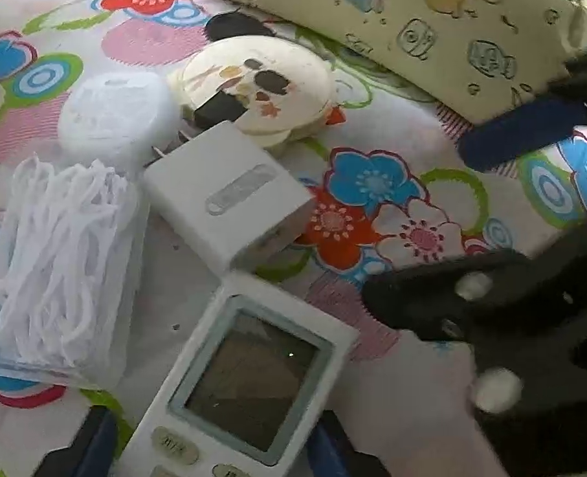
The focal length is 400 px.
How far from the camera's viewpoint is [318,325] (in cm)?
11.6

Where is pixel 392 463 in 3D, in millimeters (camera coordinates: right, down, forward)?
(37, 73, 116)

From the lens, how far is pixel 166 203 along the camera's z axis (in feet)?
0.413

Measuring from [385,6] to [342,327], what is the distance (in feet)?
0.516

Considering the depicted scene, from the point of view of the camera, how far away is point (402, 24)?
17.4 cm

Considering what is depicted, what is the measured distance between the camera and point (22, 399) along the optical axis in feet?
0.345

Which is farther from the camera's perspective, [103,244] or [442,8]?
[442,8]

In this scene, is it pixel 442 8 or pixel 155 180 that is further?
pixel 442 8

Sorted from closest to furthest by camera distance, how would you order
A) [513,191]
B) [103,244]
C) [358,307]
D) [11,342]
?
[11,342], [103,244], [358,307], [513,191]

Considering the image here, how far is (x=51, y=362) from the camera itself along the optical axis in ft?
0.328

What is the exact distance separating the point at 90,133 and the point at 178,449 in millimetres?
123

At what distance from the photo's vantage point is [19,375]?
0.103 metres

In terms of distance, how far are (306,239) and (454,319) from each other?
79mm

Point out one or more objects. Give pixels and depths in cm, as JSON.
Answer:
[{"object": "cream round compact", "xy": [261, 87], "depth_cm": 17.6}, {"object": "white charger", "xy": [228, 197], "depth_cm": 12.6}, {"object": "round white case", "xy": [117, 116], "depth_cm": 14.4}, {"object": "white remote control", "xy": [224, 443], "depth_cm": 9.5}]

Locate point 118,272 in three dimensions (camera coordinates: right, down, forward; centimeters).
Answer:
(-5.7, 1.0, 12.0)

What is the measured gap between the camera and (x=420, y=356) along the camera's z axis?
0.444 feet

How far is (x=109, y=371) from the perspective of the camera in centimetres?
11.2

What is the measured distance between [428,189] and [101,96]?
147mm
